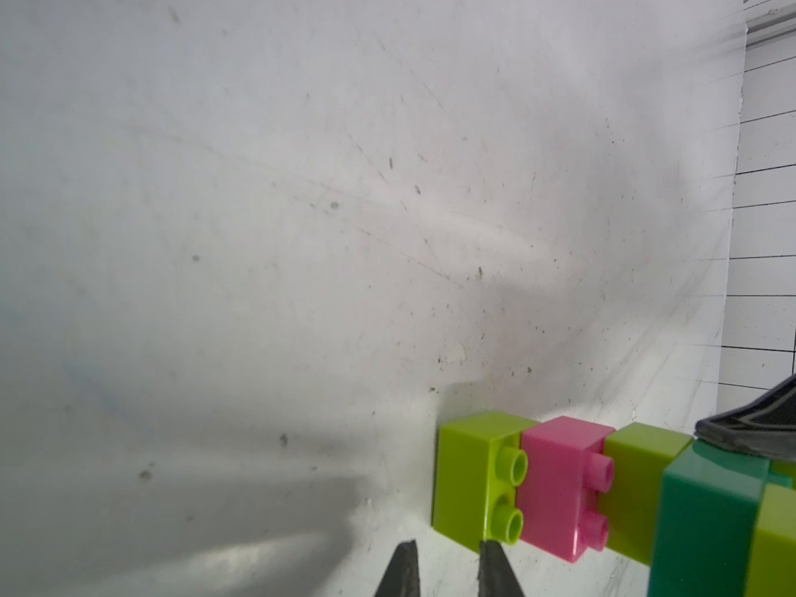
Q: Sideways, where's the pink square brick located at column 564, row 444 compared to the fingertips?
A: right 37 mm
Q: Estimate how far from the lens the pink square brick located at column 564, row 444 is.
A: roughly 109 mm
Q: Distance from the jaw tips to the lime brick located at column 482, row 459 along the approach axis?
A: roughly 20 mm
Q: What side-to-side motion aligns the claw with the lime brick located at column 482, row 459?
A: right 14 mm
